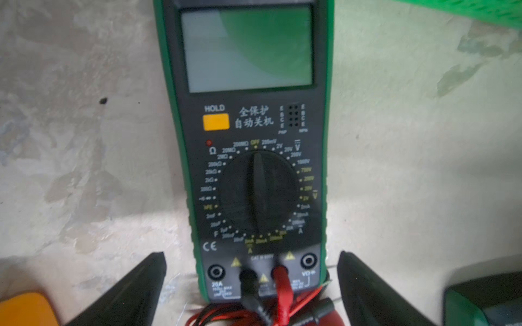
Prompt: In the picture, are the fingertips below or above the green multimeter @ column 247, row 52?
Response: Below

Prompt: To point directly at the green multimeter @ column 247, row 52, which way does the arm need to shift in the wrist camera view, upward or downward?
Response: Up

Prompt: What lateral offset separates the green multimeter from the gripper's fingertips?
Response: Left 0.2 cm

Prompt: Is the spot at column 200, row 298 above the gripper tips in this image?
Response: No

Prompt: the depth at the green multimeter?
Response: About 8.5 cm

